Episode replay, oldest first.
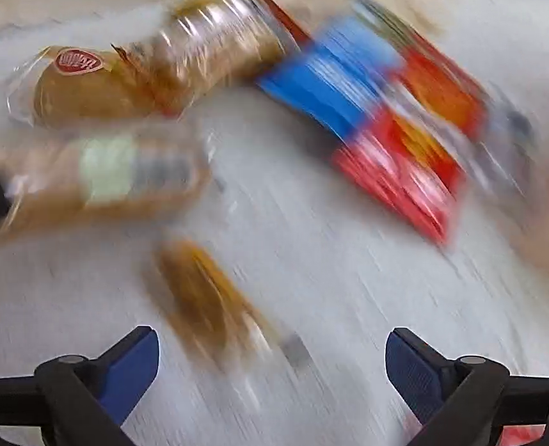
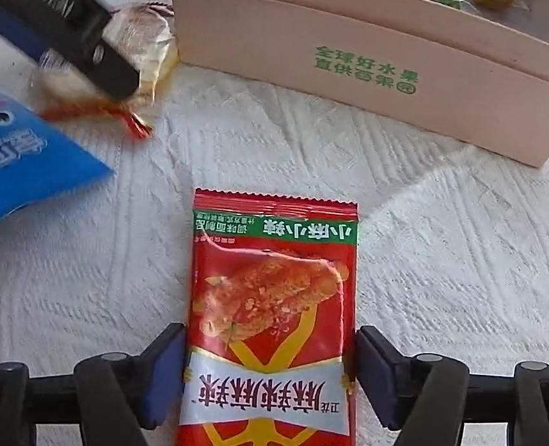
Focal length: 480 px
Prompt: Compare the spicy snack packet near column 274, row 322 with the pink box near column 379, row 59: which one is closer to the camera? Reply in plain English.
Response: Looks like the spicy snack packet.

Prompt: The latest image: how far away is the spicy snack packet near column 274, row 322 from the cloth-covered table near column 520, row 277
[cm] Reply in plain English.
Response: roughly 11.1 centimetres

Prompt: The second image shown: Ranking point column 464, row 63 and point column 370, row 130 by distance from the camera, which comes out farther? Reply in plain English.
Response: The farther one is point column 370, row 130.

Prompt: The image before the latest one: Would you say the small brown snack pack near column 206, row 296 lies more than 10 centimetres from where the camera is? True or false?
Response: True.

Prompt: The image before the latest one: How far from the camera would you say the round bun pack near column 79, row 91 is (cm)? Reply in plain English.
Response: Around 21.9 centimetres.

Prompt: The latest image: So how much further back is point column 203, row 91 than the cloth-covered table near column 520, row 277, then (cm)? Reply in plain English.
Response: It's 5.5 centimetres farther away.

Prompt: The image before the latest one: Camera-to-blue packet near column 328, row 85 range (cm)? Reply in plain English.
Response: The camera is 24.1 centimetres from the blue packet near column 328, row 85.

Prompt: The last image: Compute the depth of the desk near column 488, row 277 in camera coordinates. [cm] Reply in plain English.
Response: Maybe 17.5 centimetres.

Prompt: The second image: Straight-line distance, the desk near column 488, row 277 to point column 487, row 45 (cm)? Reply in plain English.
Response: They're about 9.5 centimetres apart.

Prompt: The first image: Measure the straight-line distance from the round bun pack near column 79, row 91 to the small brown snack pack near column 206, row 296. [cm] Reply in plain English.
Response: Looks like 12.5 centimetres.

